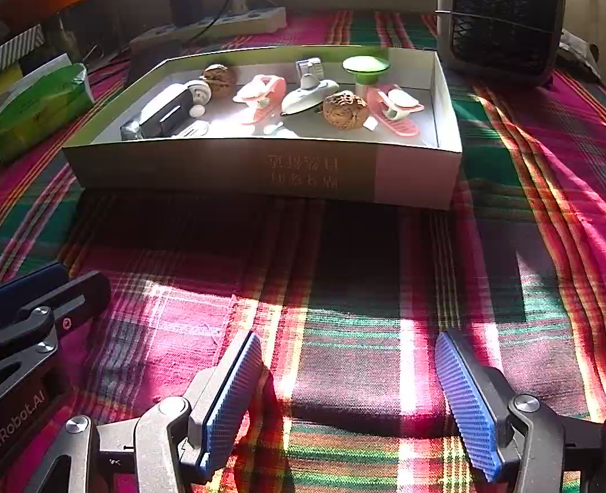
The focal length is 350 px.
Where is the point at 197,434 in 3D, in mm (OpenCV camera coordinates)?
(-25, 42, 69)

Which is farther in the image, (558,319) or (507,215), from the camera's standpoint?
(507,215)

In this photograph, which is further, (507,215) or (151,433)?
(507,215)

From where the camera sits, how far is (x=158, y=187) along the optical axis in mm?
194

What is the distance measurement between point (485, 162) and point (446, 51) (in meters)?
0.15

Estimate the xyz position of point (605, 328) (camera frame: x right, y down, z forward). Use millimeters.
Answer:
(131, 37, 107)

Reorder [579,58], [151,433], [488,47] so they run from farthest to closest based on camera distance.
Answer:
[579,58]
[488,47]
[151,433]

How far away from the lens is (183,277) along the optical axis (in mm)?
154

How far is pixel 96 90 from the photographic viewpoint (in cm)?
36.9

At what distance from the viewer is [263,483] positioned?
94 millimetres

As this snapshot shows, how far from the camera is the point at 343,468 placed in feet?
0.31

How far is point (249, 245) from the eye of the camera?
0.531ft

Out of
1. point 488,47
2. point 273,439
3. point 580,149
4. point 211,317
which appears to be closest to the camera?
point 273,439

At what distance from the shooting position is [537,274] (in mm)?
132

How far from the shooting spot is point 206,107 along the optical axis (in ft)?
0.86

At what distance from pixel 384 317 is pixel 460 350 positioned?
41mm

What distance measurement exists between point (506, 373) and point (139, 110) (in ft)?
1.01

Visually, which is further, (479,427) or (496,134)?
(496,134)

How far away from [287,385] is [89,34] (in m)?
0.70

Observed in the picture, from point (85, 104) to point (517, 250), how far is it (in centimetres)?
42.5

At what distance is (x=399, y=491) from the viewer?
87 millimetres

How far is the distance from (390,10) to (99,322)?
23.96 inches

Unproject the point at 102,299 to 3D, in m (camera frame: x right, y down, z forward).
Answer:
(-0.096, 0.024, 0.144)
